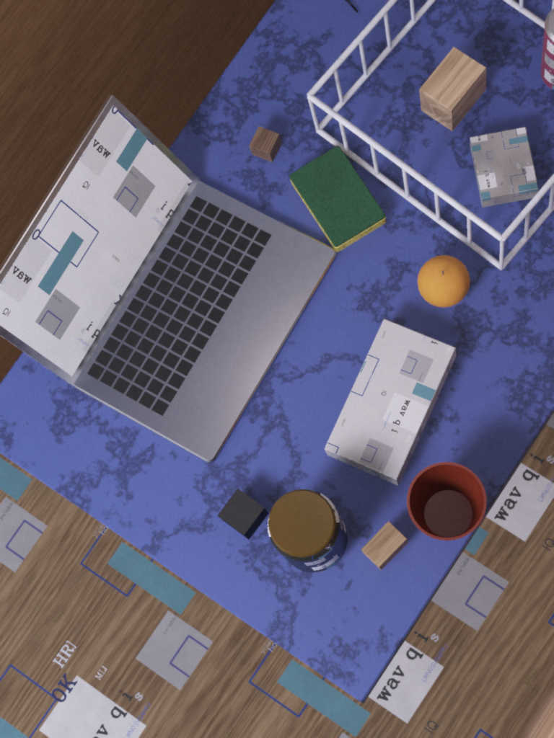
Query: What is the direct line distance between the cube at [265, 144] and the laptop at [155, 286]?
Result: 0.23 metres
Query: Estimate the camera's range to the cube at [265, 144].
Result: 1.88 metres
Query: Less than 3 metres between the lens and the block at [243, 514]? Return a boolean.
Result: true
